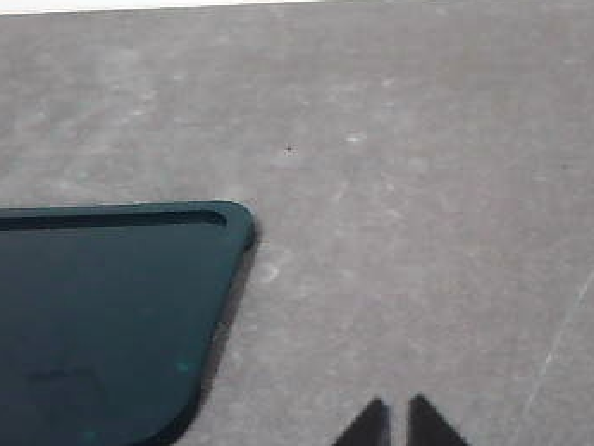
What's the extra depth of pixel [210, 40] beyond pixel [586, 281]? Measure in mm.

The front-to-back separation from pixel [586, 281] back to pixel [210, 40] is 317 mm.

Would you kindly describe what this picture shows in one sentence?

A dark, tray-like object with a rounded corner and raised rim lies at the left on a scuffed grey surface, with two dark gripper tips visible at the bottom edge.

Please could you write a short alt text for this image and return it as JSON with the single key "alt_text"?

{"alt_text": "Wrist-camera view of a dark tray-like object on a worn grey surface, with two dark gripper tips at the bottom"}

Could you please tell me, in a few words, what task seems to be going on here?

Possibly approaching a surface to manipulate something

